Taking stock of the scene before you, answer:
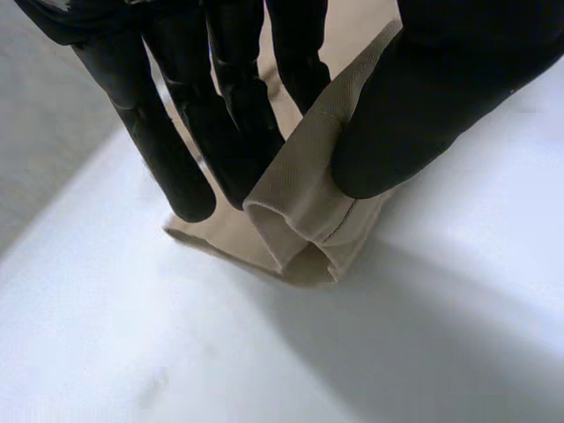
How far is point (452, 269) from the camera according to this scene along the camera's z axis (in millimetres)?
173

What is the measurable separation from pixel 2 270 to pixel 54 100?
306 millimetres

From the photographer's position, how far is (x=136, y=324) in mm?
276

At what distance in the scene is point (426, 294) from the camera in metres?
0.172

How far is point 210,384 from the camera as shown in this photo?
0.206m

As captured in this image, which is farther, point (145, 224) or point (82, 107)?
point (82, 107)

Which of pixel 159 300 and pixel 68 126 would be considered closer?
pixel 159 300

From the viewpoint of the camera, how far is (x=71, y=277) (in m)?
0.383

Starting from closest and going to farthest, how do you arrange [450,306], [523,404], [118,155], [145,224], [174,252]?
1. [523,404]
2. [450,306]
3. [174,252]
4. [145,224]
5. [118,155]

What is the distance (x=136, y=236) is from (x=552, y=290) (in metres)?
0.344

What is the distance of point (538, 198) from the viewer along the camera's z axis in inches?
6.82

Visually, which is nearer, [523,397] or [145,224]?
[523,397]

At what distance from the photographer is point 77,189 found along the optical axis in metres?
0.606

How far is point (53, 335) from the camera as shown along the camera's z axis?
337 millimetres

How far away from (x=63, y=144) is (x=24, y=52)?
0.157m

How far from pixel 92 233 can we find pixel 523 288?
1.446 feet

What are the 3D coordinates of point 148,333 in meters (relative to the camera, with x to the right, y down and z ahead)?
(-0.102, 0.091, 0.262)

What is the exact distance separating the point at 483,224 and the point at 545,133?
0.223 feet

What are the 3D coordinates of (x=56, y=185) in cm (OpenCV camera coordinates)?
(-43.0, -5.5, 65.3)

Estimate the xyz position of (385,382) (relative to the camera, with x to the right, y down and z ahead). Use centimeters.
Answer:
(4.8, 7.8, 16.0)

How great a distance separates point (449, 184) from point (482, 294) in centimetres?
6.8

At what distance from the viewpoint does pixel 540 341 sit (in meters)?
0.141

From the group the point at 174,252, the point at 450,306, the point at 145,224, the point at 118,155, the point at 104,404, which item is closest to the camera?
the point at 450,306
